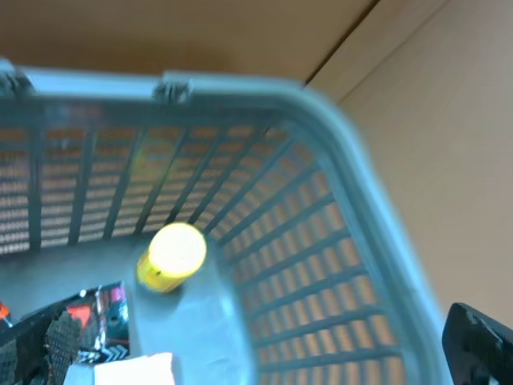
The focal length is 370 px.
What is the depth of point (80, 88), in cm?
24.1
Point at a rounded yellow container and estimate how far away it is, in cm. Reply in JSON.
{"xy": [174, 256], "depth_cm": 39.2}
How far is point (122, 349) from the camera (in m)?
0.380
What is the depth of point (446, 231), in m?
0.573
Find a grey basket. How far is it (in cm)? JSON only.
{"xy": [55, 159], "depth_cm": 27.7}
